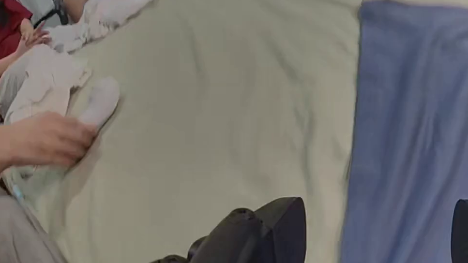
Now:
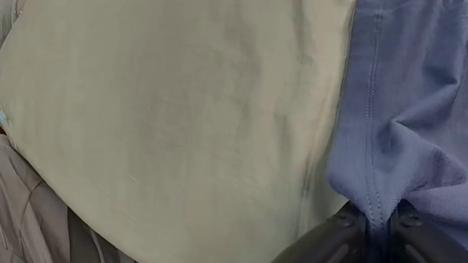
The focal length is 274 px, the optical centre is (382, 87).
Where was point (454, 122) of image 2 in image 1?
hidden
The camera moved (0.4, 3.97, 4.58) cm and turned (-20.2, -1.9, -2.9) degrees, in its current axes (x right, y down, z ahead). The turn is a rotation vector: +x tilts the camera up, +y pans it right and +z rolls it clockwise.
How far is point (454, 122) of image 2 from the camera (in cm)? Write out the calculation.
In image 1: hidden, so can't triangulate
Depth ≈ 17.8 cm
